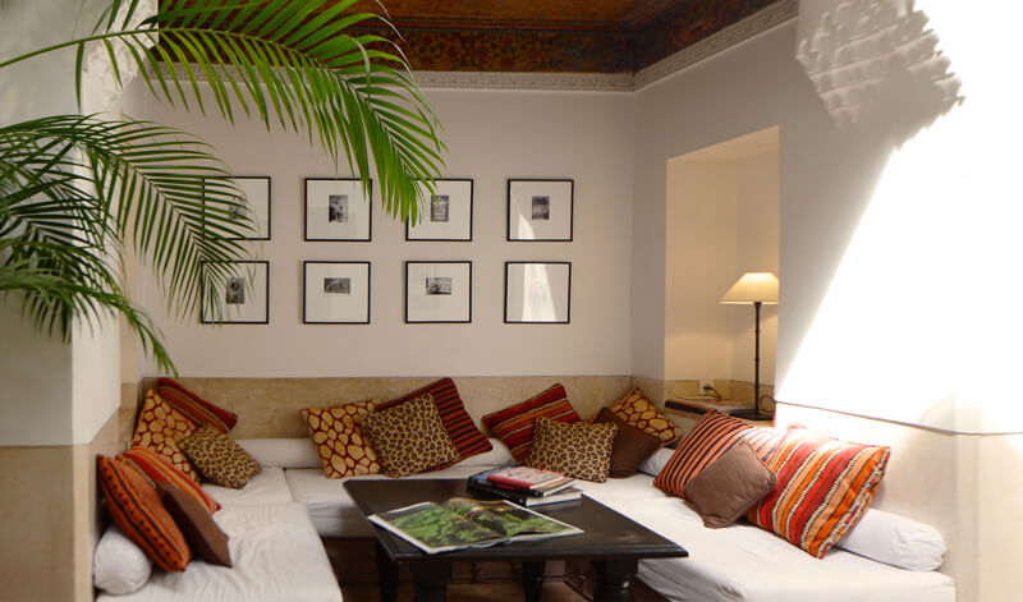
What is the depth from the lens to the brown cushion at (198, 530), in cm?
339.5
